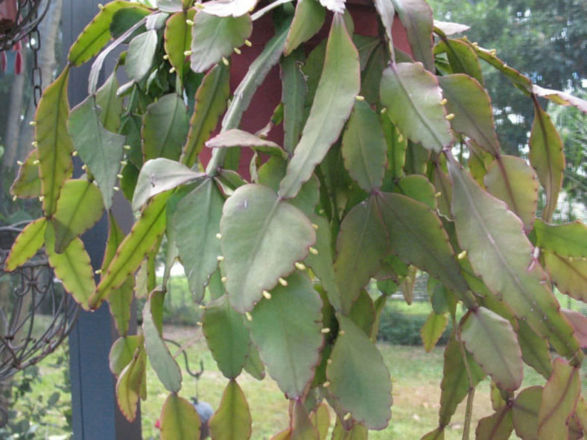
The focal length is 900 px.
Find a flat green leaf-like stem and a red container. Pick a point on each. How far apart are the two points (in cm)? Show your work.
Flat green leaf-like stem: at (506, 260), depth ≈ 76.4 cm
Red container: at (273, 79), depth ≈ 99.7 cm
Gap in the image plane ≈ 27.9 cm
Depth gap = 99.7 - 76.4 = 23.3 cm
Straight-line distance = √(gap in the image plane² + depth gap²) = √(27.9² + 23.3²) = 36.3 cm
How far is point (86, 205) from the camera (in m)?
1.014
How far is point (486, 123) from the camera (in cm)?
85.3
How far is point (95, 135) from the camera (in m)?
0.955
